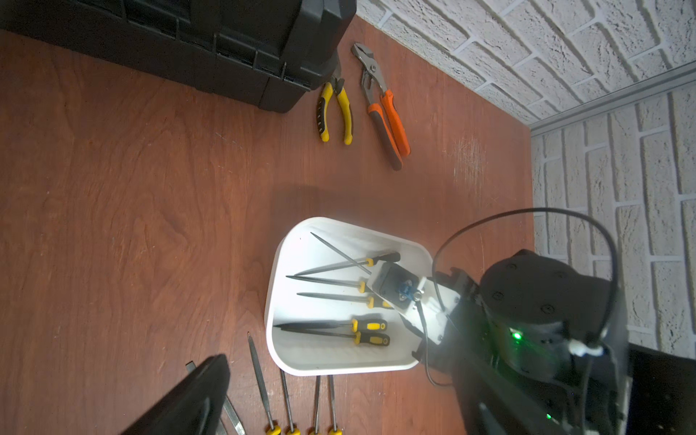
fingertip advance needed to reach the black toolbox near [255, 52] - 195 mm
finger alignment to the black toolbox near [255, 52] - Left by 77 mm, then up by 118 mm
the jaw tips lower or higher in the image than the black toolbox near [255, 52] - Lower
